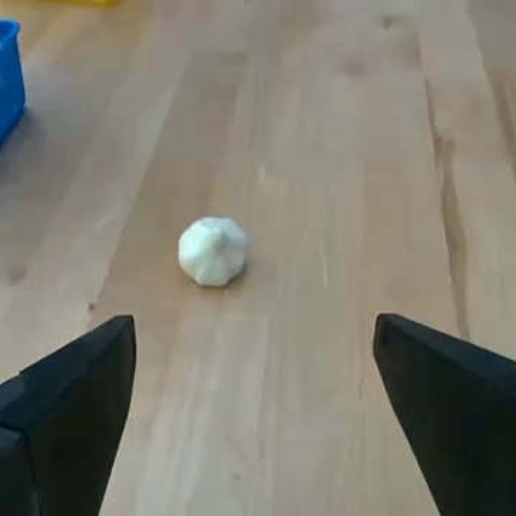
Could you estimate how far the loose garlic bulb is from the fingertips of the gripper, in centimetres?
about 13.4cm
